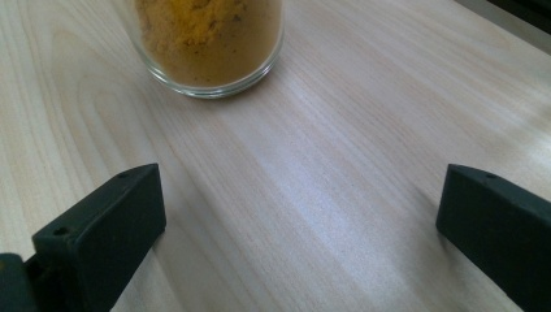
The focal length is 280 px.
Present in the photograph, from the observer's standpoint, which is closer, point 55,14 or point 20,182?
point 20,182

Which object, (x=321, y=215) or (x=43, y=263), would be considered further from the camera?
(x=321, y=215)

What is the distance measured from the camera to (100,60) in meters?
0.168

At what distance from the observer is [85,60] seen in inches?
6.63

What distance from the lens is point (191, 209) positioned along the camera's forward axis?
12.7cm

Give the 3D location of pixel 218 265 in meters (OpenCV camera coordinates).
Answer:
(-0.023, 0.045, 0.116)

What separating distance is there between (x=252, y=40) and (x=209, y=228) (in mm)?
89

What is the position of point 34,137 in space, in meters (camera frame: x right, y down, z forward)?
(-0.124, -0.010, 0.145)

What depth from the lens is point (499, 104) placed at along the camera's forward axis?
0.150 m

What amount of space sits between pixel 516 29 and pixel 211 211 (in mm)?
214

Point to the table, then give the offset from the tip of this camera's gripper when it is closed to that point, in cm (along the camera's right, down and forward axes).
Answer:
(364, 130), offset (3.7, -1.9, 3.2)

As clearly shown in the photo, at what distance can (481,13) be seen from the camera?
0.598ft

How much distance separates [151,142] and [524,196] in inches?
5.73

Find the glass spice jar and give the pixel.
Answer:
[209, 42]

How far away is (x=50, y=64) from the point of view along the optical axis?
16.7 centimetres

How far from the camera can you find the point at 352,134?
143mm

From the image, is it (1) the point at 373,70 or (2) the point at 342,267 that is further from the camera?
(1) the point at 373,70

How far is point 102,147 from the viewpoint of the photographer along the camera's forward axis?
0.466 feet

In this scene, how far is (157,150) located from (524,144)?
0.598ft
